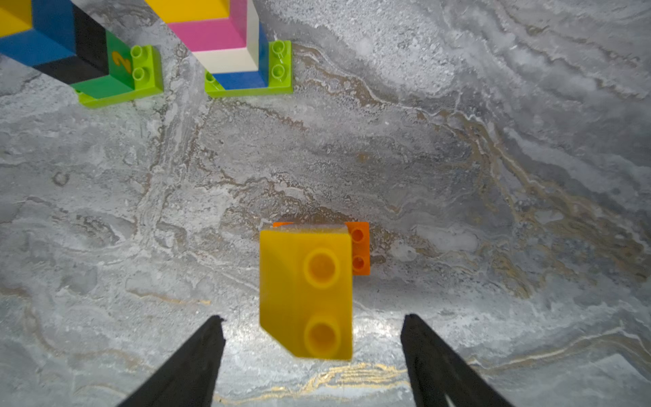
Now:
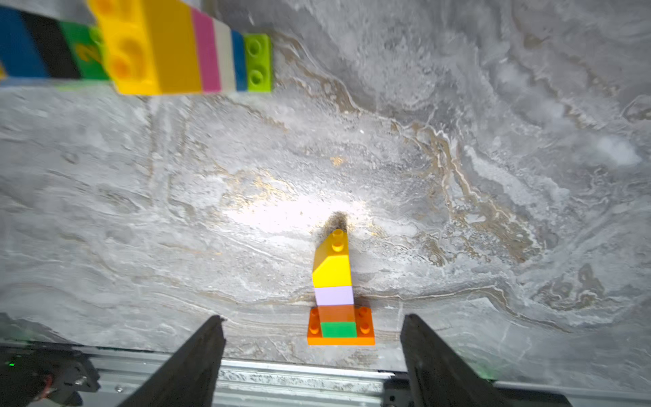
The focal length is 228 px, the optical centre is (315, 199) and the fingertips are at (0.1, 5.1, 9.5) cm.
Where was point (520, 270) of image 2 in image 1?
[647, 295]
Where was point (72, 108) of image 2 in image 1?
[86, 126]
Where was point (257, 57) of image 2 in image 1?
[280, 55]
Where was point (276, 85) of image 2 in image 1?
[296, 87]
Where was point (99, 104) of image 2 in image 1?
[115, 120]
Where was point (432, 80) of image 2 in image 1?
[450, 69]
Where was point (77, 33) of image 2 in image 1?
[116, 44]
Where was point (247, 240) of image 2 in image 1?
[249, 275]
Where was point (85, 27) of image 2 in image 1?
[124, 43]
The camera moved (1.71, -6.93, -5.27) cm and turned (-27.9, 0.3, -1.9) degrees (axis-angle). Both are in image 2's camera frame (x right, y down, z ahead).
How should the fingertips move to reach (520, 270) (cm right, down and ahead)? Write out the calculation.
Same point in image 1: (647, 295)
Lens distortion: small
Corrected for the turn = (647, 295) rotated by (27.9, -0.3, 1.9) degrees = (614, 188)
Disparity in x = 614 - 520 = 94 px
Pixels from centre = 614 - 315 = 299 px
Depth = (focal length · move right - pixels from centre · move ahead) / disparity = (228 · 1.71 - 299 · (-5.27)) / 94 = (389.88 - (-1575.73)) / 94 = 1965.61 / 94 = 20.9 cm
Right of the camera ≈ 18.8 cm
Down from the camera ≈ 6.1 cm
From the fingertips = (right, down, depth) - fingertips = (18.8, 6.1, 20.9) - (0.1, 5.1, 9.5) = (18.7, 1.0, 11.4) cm
Between the fingers? no
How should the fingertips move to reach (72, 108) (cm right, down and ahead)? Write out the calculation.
Same point in image 1: (86, 126)
Lens distortion: small
Corrected for the turn = (86, 126) rotated by (27.9, -0.3, 1.9) degrees = (2, -48)
Disparity in y = -48 - 108 = -156 px
Pixels from centre = -48 - 199 = -247 px
Depth = (focal length · move down - pixels from centre · move ahead) / disparity = (228 · (-6.93) - (-247) · (-5.27)) / (-156) = (-1580.04 - 1301.69) / (-156) = -2881.73 / (-156) = 18.5 cm
Right of the camera ≈ -19.8 cm
Down from the camera ≈ -6.9 cm
From the fingertips = (right, down, depth) - fingertips = (-19.8, -6.9, 18.5) - (0.1, 5.1, 9.5) = (-19.9, -12.0, 9.0) cm
Between the fingers? no
